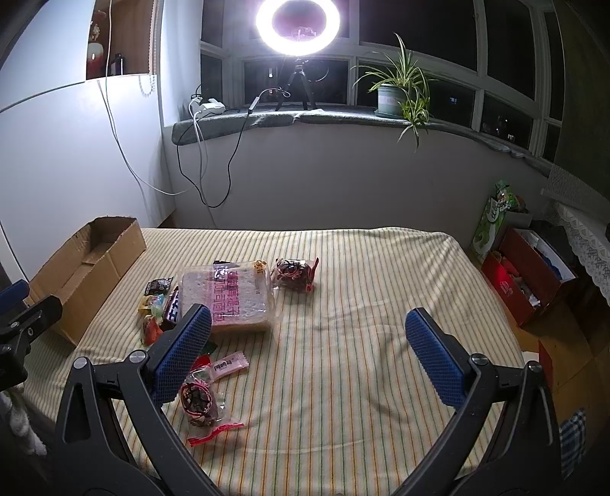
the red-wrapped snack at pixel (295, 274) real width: 5.4 centimetres
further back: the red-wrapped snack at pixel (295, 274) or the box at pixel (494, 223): the box
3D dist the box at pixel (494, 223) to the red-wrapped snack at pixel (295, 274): 77.7 centimetres
